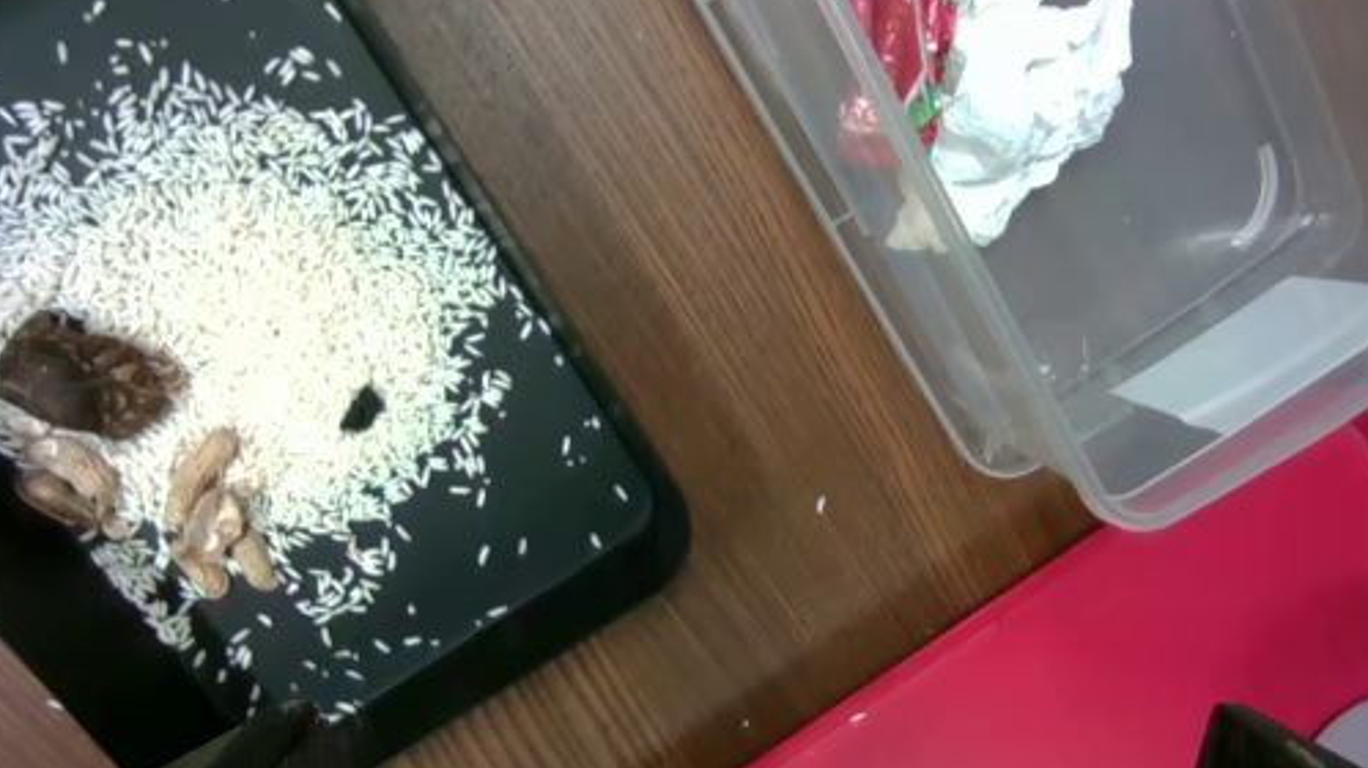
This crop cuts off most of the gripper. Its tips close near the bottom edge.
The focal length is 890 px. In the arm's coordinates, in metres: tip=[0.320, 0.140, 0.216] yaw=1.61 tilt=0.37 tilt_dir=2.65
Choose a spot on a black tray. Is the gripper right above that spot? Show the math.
Black tray: at (152, 703)
Spot straight below the gripper: (650, 442)
Offset right in the image ≈ -0.166 m
Offset up in the image ≈ -0.085 m
Image right, in the arm's axes = (cos(yaw), sin(yaw)) = (cos(1.61), sin(1.61)) = (-0.039, 0.999)
Image up, in the arm's axes = (-sin(yaw), cos(yaw)) = (-0.999, -0.039)
Move = offset right × image right + offset up × image up = -0.166 × (-0.039, 0.999) + (-0.085) × (-0.999, -0.039) = (0.091, -0.163) m
Target = tip + move = (0.320, 0.140) + (0.091, -0.163) = (0.411, -0.023) m
Distance to move = √(0.091² + (-0.163)²) = 0.187 m
Lined up (within 0.02 m)? 0.187 ≥ 0.02, so no
